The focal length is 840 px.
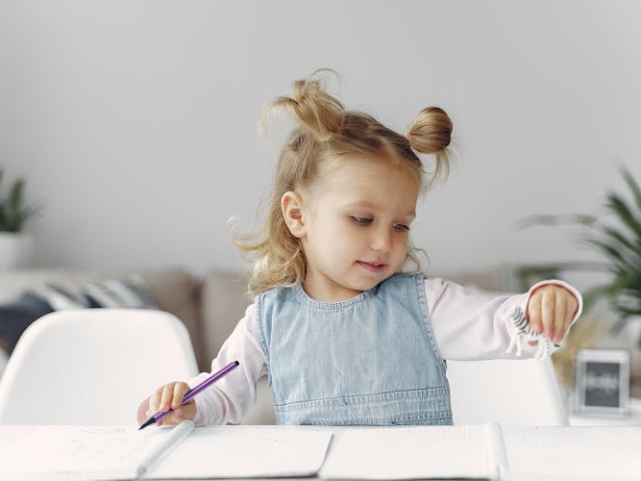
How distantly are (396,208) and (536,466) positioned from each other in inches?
15.7

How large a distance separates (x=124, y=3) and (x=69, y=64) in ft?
1.15

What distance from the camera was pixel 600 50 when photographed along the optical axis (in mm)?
3391

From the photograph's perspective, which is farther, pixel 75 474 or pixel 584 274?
pixel 584 274

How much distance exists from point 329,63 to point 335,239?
2588 millimetres

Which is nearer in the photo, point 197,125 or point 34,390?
point 34,390

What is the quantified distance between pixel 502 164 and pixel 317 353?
257cm

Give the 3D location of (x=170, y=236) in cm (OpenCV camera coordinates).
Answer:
(-64, -2, 359)

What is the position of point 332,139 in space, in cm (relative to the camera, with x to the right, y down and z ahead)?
(1, -13, 107)

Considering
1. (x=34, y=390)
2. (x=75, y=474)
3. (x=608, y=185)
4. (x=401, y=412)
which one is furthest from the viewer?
(x=608, y=185)

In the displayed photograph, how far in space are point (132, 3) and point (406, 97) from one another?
1.22 meters

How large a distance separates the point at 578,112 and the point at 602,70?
0.19 metres

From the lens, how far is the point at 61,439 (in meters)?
0.85

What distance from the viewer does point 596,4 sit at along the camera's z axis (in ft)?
11.1

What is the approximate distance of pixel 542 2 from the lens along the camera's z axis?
3.40 metres

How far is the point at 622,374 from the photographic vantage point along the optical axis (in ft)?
8.11

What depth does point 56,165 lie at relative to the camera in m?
3.61

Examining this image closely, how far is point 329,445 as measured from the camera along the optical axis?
2.59 ft

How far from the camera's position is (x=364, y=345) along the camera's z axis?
104 cm

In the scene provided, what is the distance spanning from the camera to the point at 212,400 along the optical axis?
102 cm

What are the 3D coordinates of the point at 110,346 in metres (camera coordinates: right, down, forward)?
(-0.34, 0.17, 1.37)

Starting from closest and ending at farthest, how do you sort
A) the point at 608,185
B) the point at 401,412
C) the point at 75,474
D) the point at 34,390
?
the point at 75,474
the point at 401,412
the point at 34,390
the point at 608,185

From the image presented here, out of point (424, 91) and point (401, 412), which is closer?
point (401, 412)
